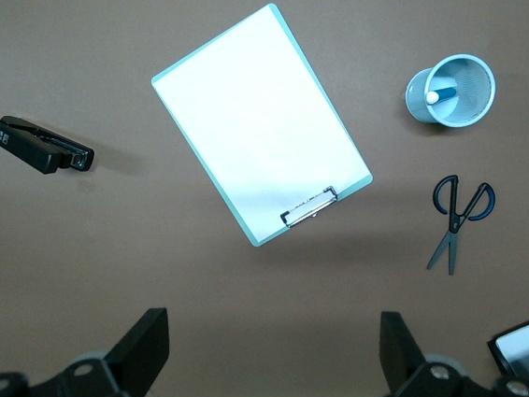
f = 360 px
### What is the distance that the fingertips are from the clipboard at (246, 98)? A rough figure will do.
It measures 44cm.

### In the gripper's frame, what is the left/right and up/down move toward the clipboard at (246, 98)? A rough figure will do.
Move 7cm to the left and 15cm up.

